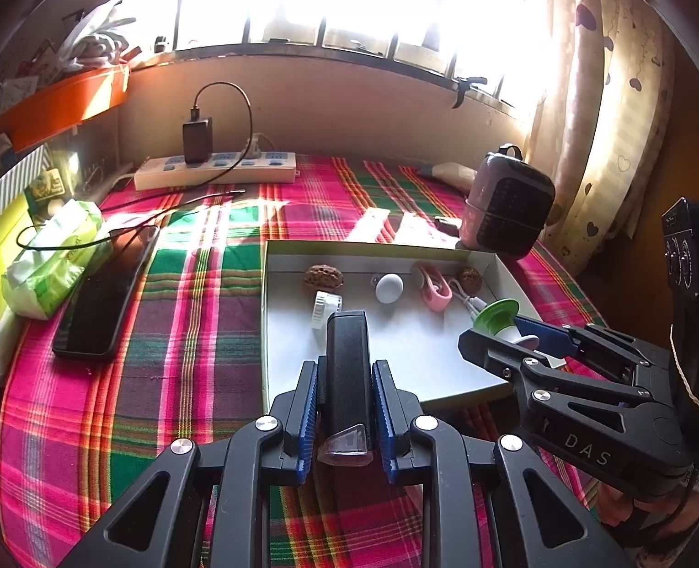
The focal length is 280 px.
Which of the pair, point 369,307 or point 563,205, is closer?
point 369,307

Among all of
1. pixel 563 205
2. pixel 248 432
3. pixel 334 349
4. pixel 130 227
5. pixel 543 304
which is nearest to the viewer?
pixel 248 432

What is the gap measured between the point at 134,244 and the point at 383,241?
0.274 metres

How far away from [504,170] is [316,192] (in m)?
0.250

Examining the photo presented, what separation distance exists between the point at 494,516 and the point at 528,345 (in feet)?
0.361

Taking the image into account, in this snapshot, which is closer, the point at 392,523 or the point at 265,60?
the point at 392,523

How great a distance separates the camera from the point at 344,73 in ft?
1.383

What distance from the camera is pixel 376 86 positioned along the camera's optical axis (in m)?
0.448

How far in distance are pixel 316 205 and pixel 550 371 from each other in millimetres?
306

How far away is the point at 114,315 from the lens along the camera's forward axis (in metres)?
0.166

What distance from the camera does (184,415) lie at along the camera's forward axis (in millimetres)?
141

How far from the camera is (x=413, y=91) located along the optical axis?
46.4 centimetres

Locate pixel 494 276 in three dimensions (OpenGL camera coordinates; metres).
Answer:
(0.160, 0.010, -0.282)

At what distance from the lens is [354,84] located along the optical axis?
1.443 feet

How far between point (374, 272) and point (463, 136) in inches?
19.34

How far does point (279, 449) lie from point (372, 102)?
22.56 inches

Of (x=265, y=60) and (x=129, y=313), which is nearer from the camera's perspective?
(x=129, y=313)

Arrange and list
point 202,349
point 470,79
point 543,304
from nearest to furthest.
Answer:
point 202,349, point 543,304, point 470,79

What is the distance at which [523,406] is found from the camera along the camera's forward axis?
8.9cm

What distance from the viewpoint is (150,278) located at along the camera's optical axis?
0.211 m

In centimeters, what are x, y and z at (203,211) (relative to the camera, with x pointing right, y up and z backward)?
(-17.5, 8.8, -29.9)

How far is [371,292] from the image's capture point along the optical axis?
25.0cm

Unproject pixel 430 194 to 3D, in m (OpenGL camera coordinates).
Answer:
(0.142, 0.157, -0.463)
